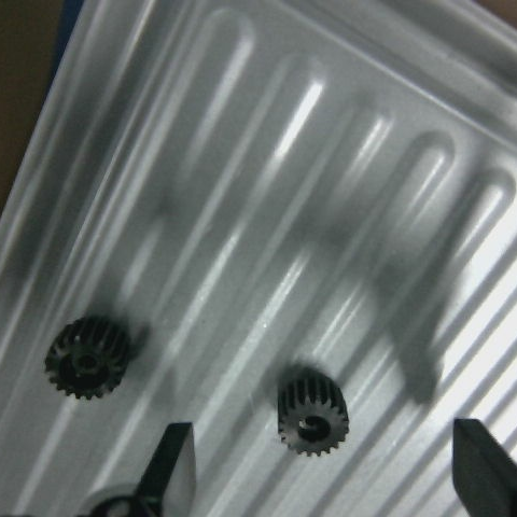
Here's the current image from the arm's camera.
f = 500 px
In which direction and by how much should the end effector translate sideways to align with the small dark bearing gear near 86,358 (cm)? left by 6.9
